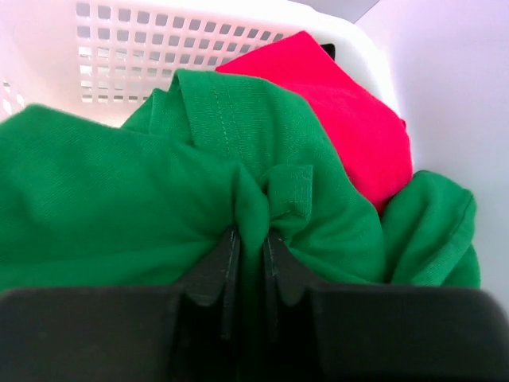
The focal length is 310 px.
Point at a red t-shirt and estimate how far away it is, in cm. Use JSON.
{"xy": [351, 103], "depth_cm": 16.7}
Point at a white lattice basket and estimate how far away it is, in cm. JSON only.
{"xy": [159, 32], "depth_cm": 19.1}
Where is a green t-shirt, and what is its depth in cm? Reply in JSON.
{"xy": [144, 175], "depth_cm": 11.6}
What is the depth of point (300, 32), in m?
0.220
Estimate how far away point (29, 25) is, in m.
0.156
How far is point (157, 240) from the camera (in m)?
0.116
